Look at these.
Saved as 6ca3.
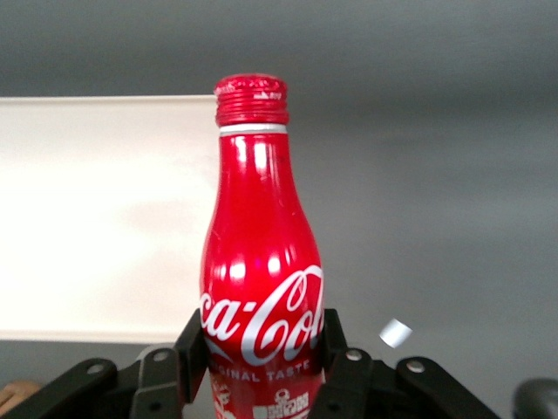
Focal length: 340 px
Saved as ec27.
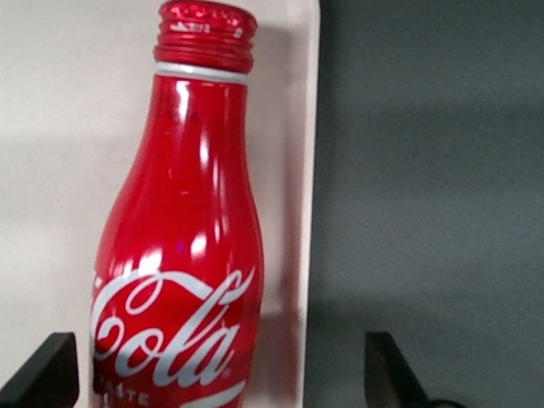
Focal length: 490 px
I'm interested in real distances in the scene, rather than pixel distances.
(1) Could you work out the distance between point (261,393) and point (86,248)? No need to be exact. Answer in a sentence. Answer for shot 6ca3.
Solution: The Euclidean distance from point (261,393) to point (86,248) measures 13 inches.
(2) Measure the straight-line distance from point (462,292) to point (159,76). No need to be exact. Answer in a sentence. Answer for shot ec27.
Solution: The Euclidean distance from point (462,292) to point (159,76) measures 5 inches.
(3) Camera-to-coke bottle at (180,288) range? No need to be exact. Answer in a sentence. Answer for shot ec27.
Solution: Relative to the camera, the coke bottle at (180,288) sits at a depth of 5 inches.
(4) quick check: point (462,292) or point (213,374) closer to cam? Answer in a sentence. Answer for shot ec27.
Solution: In the comparison between point (462,292) and point (213,374), the closer to the camera is point (213,374).
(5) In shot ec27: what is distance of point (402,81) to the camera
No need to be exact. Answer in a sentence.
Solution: From the look of it, point (402,81) is 7 inches from the camera.
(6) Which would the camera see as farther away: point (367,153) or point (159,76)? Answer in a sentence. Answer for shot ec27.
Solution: Looking at point (367,153) and point (159,76), the one further back is point (367,153).
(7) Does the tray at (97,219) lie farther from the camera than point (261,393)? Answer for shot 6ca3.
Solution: Yes.
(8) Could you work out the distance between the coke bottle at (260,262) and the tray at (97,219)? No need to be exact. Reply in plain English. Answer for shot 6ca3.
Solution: Straight-line distance, the coke bottle at (260,262) to the tray at (97,219): 12 inches.
